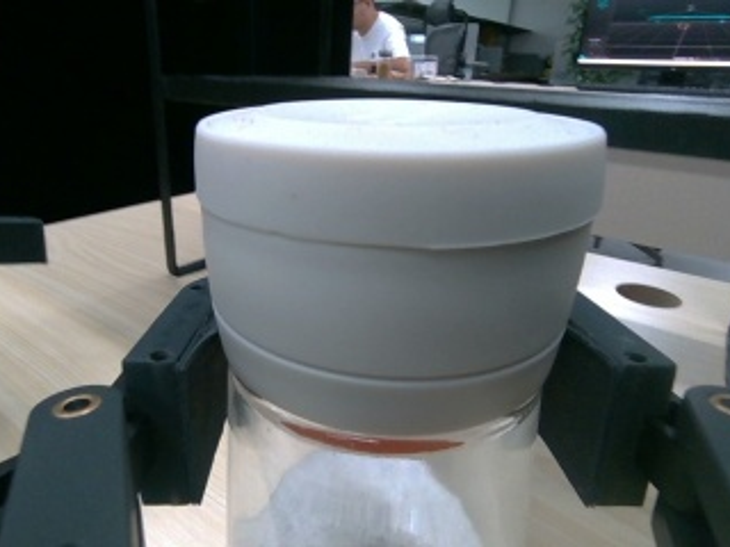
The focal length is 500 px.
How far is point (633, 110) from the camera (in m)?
0.201
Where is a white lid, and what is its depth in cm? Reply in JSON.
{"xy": [496, 165], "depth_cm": 5.1}
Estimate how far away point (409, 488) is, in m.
0.068
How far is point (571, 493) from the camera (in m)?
0.234
